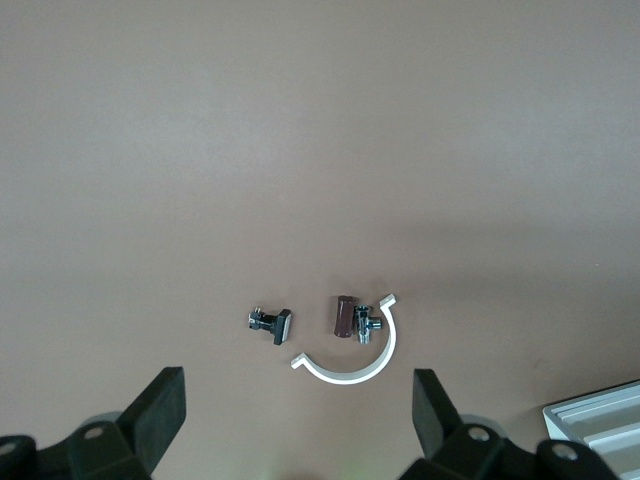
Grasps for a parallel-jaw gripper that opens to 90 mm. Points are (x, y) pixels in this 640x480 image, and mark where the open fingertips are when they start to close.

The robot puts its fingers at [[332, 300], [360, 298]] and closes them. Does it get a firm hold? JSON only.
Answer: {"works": true}

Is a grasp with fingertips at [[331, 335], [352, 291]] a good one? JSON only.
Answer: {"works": true}

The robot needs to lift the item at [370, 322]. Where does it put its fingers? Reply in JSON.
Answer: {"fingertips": [[338, 295], [357, 345]]}

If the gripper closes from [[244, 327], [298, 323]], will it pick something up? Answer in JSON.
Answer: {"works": true}

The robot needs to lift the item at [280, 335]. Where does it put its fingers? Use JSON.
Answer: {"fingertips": [[270, 309], [271, 344]]}

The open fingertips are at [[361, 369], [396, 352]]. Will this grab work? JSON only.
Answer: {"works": false, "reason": "finger_hits_object"}

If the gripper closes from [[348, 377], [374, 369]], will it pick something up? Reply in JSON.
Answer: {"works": false, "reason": "too_narrow"}

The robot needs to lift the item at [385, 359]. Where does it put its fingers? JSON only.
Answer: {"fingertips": [[368, 346], [388, 376]]}

